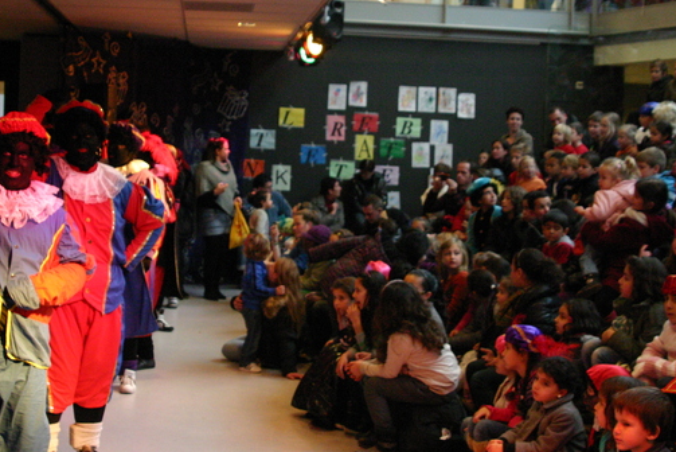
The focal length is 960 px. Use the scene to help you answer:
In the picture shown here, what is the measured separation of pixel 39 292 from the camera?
3.35 meters

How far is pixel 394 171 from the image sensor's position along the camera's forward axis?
459 inches

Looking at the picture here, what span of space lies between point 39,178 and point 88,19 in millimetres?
4909

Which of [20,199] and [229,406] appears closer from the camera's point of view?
[20,199]

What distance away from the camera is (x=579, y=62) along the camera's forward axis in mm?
11195

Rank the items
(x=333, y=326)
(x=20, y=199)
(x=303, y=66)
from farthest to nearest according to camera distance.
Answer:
(x=303, y=66)
(x=333, y=326)
(x=20, y=199)

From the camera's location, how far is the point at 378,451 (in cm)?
501

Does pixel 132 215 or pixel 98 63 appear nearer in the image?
pixel 132 215

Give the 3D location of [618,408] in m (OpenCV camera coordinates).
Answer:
(0.97, 0.63, 3.37)

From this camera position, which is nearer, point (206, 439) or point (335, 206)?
point (206, 439)

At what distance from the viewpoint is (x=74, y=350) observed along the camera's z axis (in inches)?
162

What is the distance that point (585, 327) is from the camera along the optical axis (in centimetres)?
471

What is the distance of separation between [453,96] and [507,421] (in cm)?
767

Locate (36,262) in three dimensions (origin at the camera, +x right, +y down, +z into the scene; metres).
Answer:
(-1.07, 0.13, 3.38)

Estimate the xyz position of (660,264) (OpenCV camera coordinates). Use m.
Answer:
(1.55, 0.18, 4.64)

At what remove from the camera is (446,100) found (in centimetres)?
1168

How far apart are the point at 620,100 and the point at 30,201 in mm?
8820

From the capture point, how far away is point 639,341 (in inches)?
174

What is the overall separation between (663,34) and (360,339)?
241 inches

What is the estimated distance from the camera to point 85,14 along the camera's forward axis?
815 centimetres

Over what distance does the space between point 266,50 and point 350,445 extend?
6969mm

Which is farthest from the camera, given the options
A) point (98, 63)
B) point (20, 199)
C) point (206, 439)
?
point (98, 63)

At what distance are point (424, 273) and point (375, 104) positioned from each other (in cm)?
623
